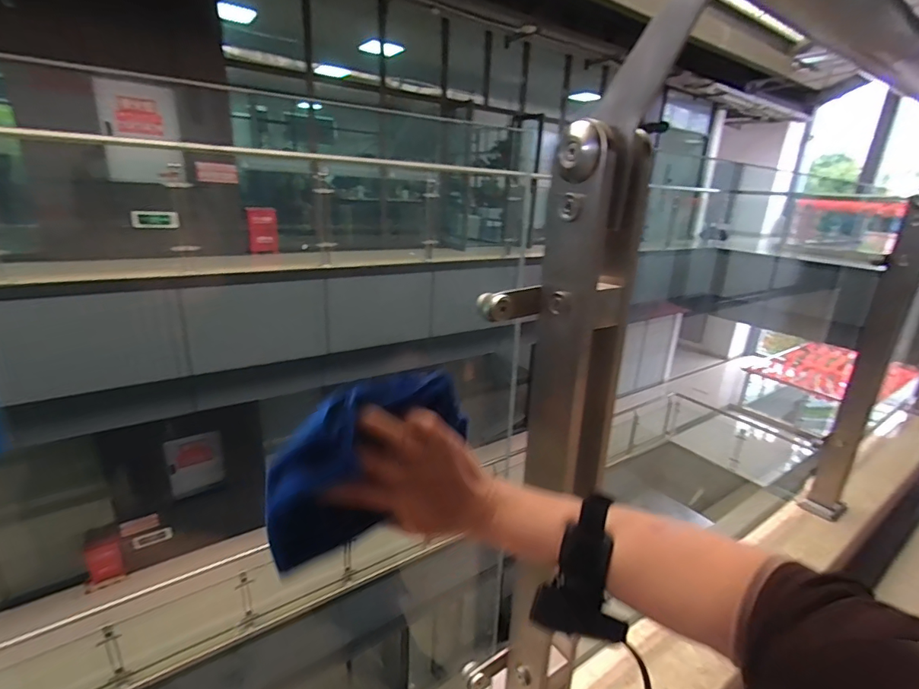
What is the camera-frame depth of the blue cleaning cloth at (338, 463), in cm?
37.0
